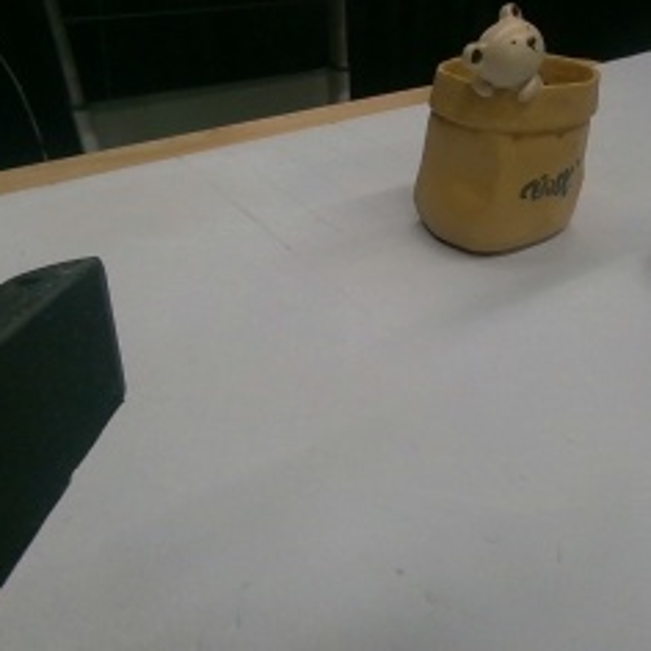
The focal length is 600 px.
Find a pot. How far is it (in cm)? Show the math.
Pixel: (506, 153)
Opposite edges: (428, 116), (585, 146)
Apparent size = sqrt((585 - 428)^2 + (146 - 116)^2) = 160 px
Actual size ≈ 7.4 cm
Distance from the camera = focal length * actual size / apparent size = 600 * 7.4 / 160 = 27.8 cm
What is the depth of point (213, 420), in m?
0.200
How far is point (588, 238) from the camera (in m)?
0.305
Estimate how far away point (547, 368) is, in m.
0.222
